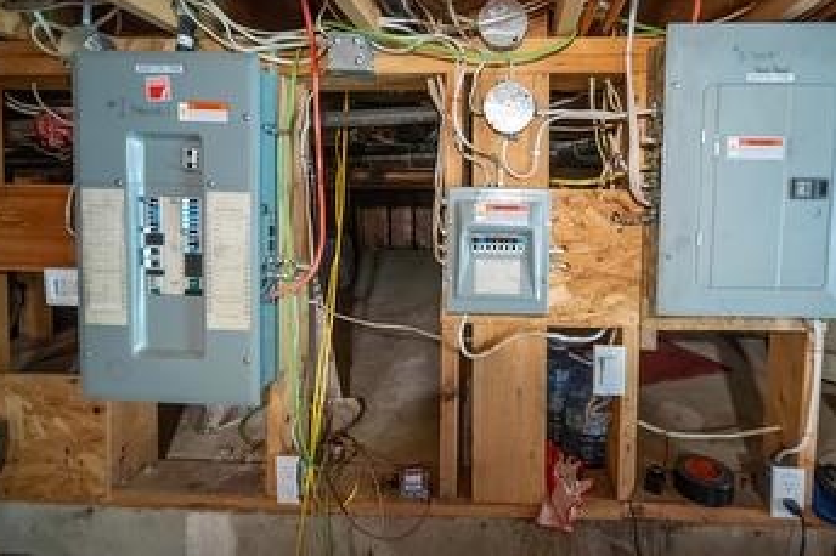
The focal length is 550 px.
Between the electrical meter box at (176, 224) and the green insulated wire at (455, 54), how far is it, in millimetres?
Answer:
698 mm
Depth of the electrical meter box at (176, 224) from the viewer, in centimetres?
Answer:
114.7 cm
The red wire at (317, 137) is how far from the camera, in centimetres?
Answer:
118.8 cm
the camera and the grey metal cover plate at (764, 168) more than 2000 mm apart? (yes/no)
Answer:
no
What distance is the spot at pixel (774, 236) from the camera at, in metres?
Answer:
1.134 m
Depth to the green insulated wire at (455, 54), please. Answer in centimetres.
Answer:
125.2 cm
